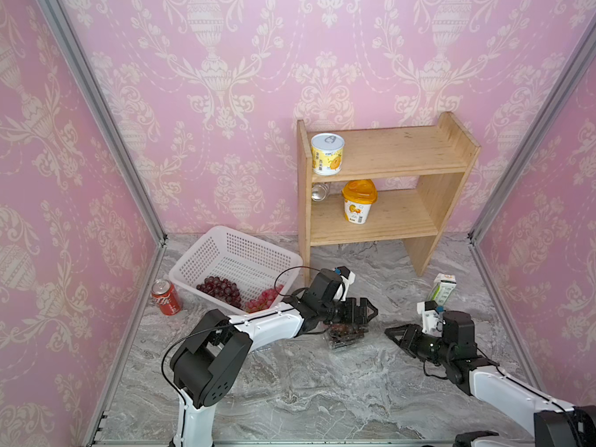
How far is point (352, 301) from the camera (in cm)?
80.3
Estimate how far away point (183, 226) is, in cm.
124.4
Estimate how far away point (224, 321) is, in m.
0.547
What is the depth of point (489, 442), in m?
0.622
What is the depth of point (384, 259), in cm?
116.7
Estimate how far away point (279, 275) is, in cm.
82.5
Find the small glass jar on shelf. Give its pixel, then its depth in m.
(320, 190), 0.964 m
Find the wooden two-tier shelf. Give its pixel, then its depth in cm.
(398, 185), 109.5 cm
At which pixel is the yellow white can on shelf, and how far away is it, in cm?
(327, 156), 72.2 cm
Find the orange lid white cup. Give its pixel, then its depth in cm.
(359, 195), 89.5 cm
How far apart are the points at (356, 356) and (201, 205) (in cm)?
73.4
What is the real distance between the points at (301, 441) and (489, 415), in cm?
48.0
